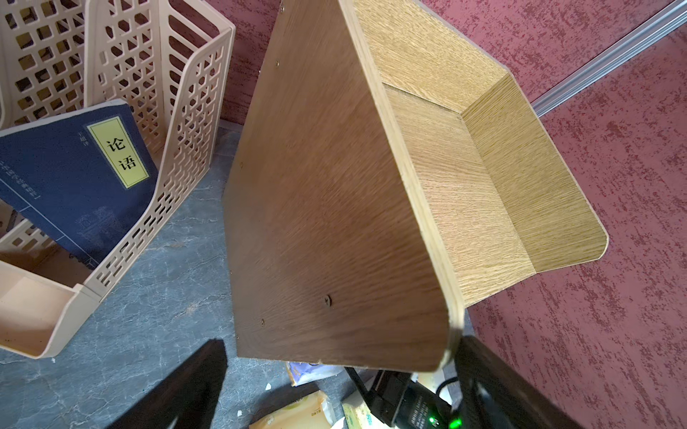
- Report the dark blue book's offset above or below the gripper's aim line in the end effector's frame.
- A correction of 0.4 inches up.
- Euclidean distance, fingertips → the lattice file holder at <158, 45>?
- The lattice file holder at <158, 45> is 15.2 inches away.
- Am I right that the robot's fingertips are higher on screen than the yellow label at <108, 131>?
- No.
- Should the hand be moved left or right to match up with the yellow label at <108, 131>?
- left
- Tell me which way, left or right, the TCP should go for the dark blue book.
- Should be left.
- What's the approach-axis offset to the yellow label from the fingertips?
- Close to 8.7 inches.
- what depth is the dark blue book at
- Roughly 10.5 inches.
